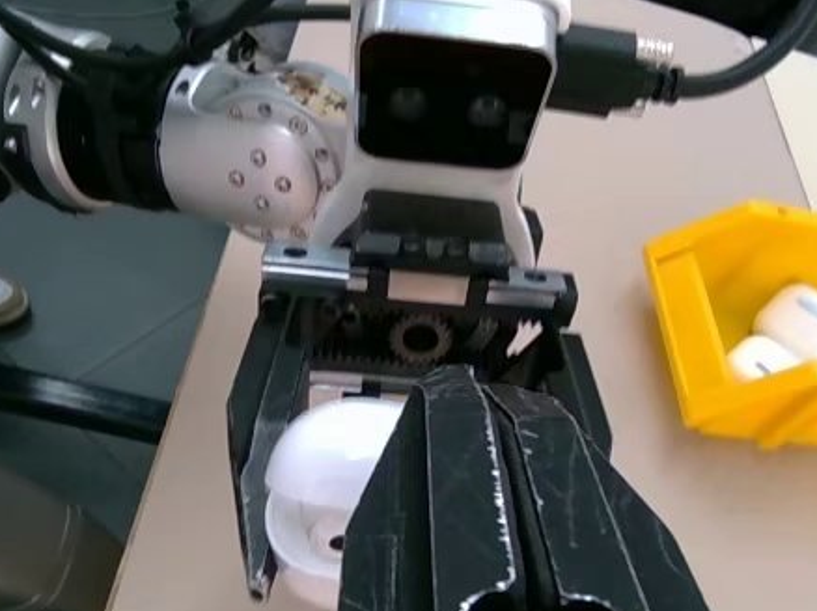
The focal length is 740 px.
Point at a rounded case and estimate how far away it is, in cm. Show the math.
Location: (312, 466)
Edges: (286, 584), (347, 399)
Size in the image = √((347 - 286)² + (584 - 399)²) = 195 px
True size ≈ 3.6 cm
Distance = focal length × true size / size in the image = 740 × 3.6 / 195 = 13.7 cm
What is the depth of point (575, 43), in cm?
16.8
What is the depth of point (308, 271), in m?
0.16
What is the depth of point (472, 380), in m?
0.08
